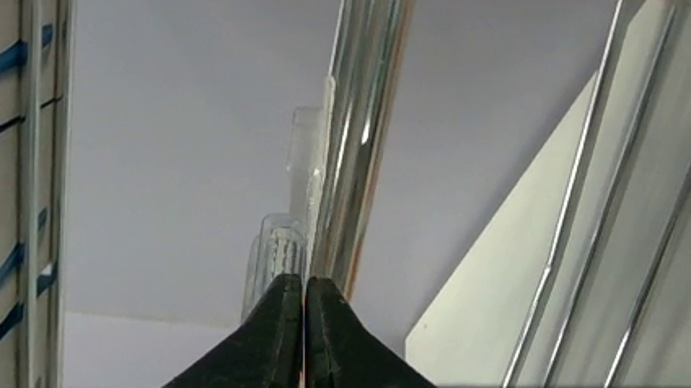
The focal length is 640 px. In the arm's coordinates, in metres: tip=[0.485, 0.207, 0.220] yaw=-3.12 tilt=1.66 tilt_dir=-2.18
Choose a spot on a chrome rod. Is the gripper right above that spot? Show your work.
Chrome rod: pixel (620, 25)
Going straight down, the gripper lands: right of the picture
Error right in the picture ~ 0.099 m (measured in the arm's xy plane; from this camera angle, the point appears left of the landing spot)
Error up in the picture ~ 0.266 m
Picture right, in the arm's axes = (cos(yaw), sin(yaw)) = (cos(-3.12), sin(-3.12)) = (-1.000, -0.022)
Picture up, in the arm's axes = (-sin(yaw), cos(yaw)) = (0.022, -1.000)
Move = error right * picture right + error up * picture up = 0.099 * (-1.000, -0.022) + 0.266 * (0.022, -1.000) = (-0.093, -0.268) m
Target = tip + move = (0.485, 0.207) + (-0.093, -0.268) = (0.392, -0.061) m
Length of the move = sqrt((-0.093)**2 + (-0.268)**2) = 0.284 m
Lined up (within 0.02 m)? 0.284 >= 0.02, so no
